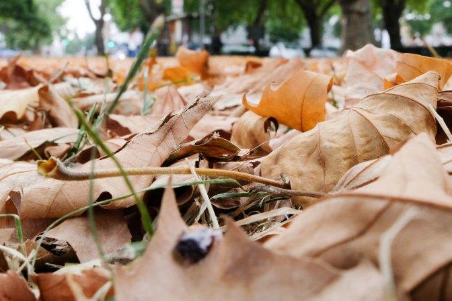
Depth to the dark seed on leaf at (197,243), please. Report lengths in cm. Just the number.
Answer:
21
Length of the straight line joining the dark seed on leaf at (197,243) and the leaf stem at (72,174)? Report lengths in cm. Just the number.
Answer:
5
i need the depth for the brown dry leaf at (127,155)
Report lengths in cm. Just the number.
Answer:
29
